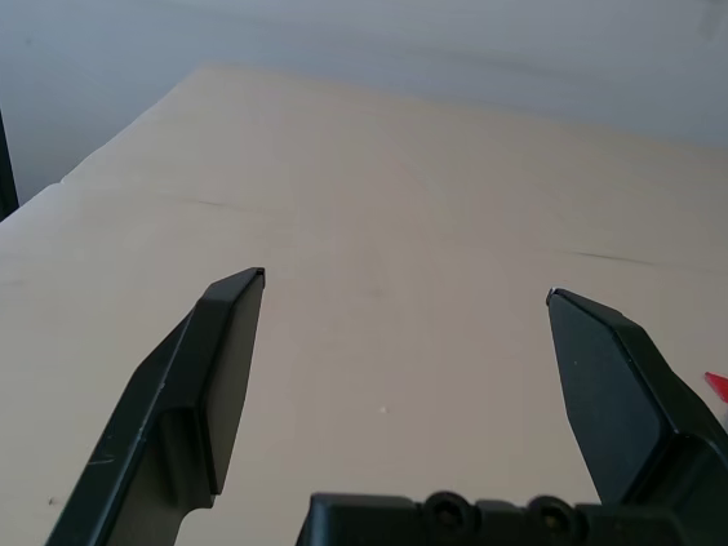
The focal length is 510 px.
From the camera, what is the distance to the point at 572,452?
0.250 metres

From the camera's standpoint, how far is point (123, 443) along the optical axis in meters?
0.070

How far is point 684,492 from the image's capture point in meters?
0.080

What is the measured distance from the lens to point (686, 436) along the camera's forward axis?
7.7cm

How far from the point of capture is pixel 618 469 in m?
0.091

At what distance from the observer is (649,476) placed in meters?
0.083
